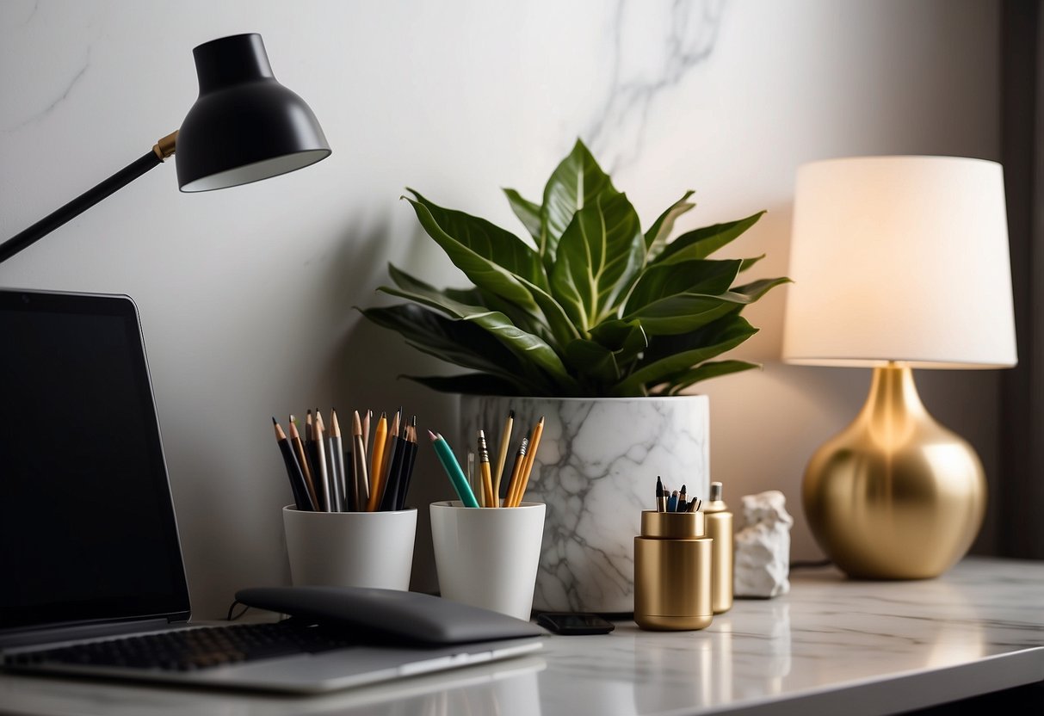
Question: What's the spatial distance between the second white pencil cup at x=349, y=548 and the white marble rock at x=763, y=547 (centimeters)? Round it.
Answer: 43 centimeters.

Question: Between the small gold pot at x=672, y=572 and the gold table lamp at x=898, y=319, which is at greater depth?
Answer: The gold table lamp.

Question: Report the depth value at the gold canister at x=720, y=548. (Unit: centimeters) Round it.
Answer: 151 centimeters.

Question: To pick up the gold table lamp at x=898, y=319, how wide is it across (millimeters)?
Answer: 229 millimeters.

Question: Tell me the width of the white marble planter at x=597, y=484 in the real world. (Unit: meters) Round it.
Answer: 0.21 meters.

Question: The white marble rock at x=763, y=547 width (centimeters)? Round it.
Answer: 5 centimeters.

